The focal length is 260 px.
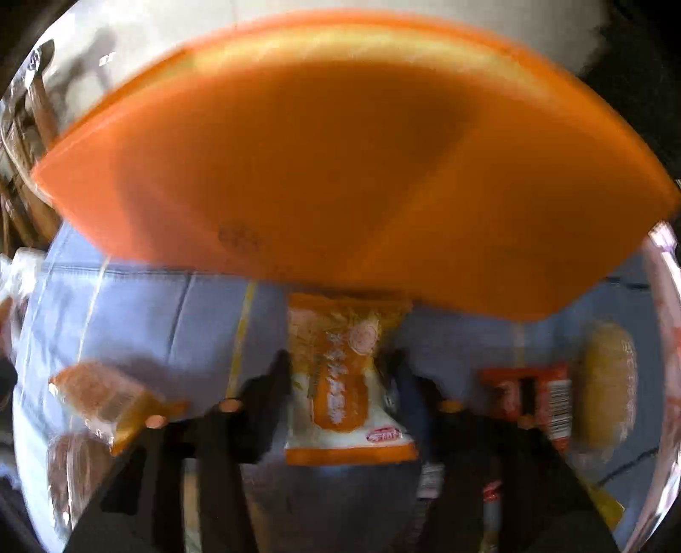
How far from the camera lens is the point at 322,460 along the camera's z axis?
9.3 cm

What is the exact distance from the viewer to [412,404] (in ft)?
0.272

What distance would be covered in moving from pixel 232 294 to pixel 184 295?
3.7cm

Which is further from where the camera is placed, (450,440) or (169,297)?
(169,297)

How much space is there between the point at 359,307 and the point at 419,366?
43mm

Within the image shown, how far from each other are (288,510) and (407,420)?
8.4cm

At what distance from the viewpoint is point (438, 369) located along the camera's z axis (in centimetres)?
11.8

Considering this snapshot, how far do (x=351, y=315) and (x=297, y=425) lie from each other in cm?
5.4

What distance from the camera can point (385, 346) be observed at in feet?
0.400

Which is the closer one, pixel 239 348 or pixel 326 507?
pixel 326 507

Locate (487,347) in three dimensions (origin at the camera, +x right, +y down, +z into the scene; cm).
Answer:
(7.9, 3.2, 12.2)

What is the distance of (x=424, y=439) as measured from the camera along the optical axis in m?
0.071

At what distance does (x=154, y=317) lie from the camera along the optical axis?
14.3 cm

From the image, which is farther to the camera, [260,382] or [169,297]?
[169,297]

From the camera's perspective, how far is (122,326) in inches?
5.39

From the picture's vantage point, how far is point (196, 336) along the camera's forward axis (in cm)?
14.0

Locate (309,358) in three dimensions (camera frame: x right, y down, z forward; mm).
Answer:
(-13, 31, 111)
